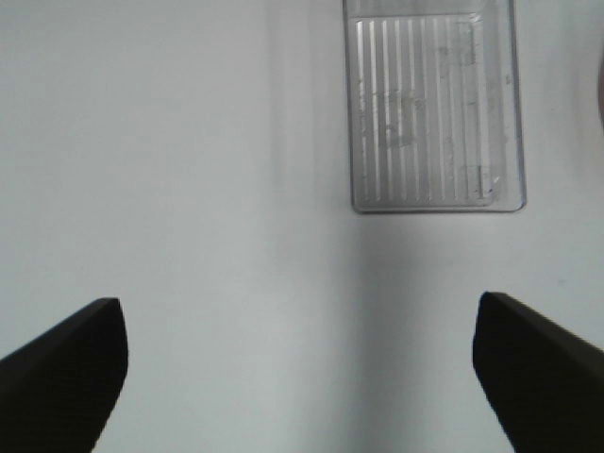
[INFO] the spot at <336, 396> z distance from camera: 15.6 inches
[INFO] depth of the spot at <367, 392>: 15.6 inches
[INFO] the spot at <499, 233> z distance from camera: 15.9 inches
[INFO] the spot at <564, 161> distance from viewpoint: 16.0 inches
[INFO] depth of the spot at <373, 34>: 16.5 inches
